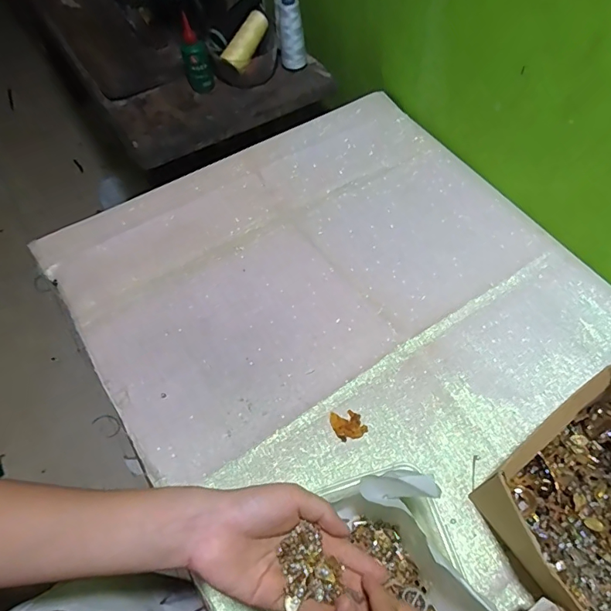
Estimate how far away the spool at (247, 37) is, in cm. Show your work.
Opposite edges: (265, 15), (230, 65)
Physical size ≈ 10.7 cm
Apparent size = √((265 - 230)² + (65 - 15)²) = 61 px
Focal length ≈ 460 px
Depth = focal length · physical size / apparent size = 460 · 10.7 / 61 = 80.7 cm
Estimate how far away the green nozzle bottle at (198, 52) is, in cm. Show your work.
Opposite edges: (184, 12), (204, 93)
Physical size ≈ 14.4 cm
Apparent size = √((204 - 184)² + (93 - 12)²) = 83 px
Depth = focal length · physical size / apparent size = 460 · 14.4 / 83 = 79.8 cm
